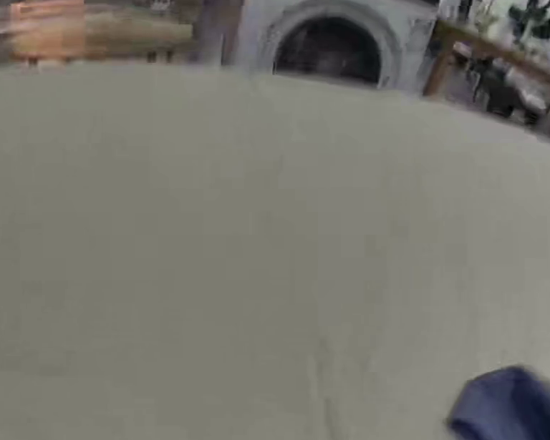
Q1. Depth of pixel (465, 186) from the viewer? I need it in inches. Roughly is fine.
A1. 20

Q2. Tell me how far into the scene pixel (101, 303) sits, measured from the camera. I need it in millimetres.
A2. 237

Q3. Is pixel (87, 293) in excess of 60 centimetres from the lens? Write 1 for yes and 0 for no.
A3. 0

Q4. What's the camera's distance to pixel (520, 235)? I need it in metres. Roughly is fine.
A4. 0.45

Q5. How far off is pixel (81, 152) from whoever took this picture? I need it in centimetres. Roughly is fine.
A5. 38

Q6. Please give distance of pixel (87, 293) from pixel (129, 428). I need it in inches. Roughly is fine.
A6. 4

